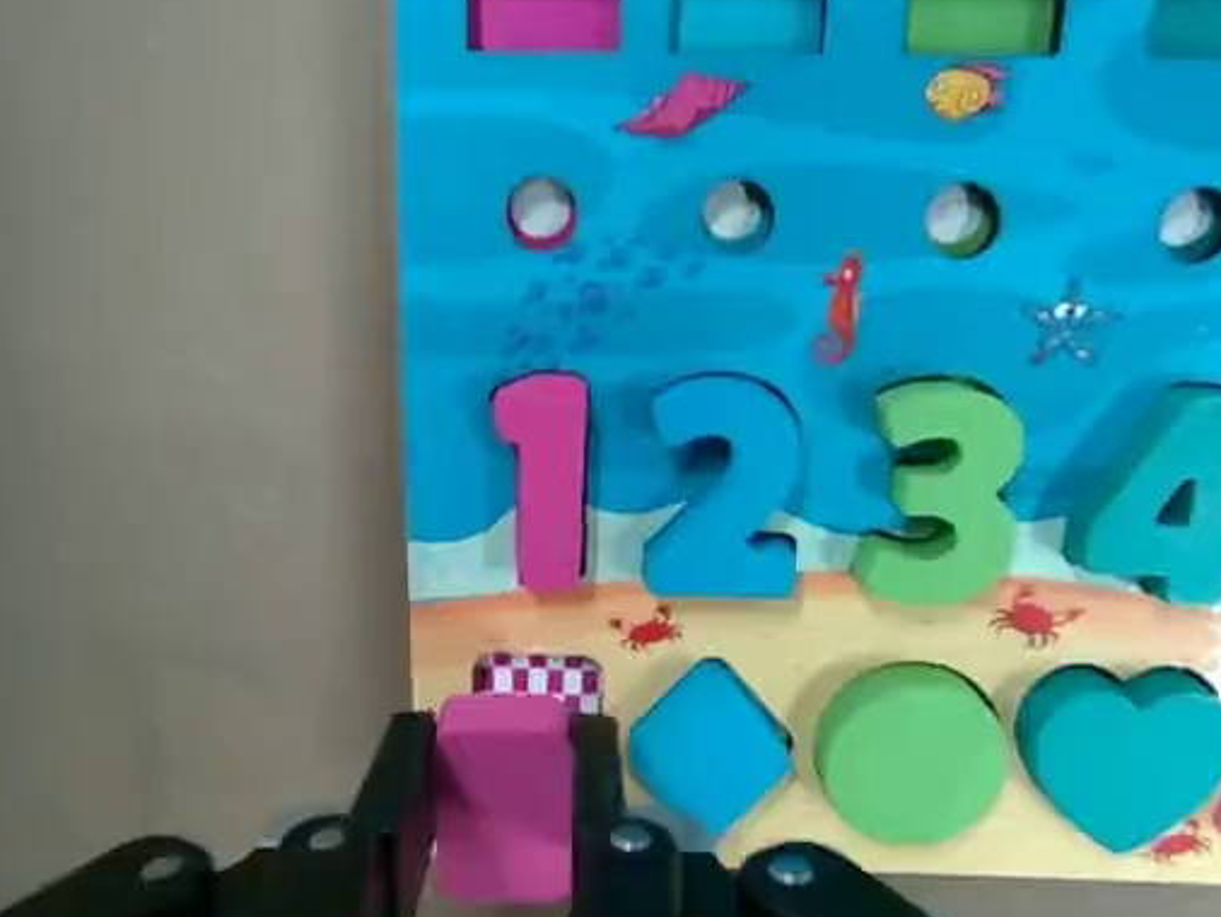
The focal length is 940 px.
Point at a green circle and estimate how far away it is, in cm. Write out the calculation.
Pixel: (908, 737)
Edges: (816, 754), (1007, 754)
Apparent size = 1007 − 816 = 191 px
Actual size ≈ 3.4 cm
Distance = focal length × actual size ÷ apparent size = 940 × 3.4 ÷ 191 = 16.7 cm
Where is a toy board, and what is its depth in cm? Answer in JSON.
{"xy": [860, 218], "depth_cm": 15.5}
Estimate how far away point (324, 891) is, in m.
0.099
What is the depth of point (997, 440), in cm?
15.6
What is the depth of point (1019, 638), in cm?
17.0
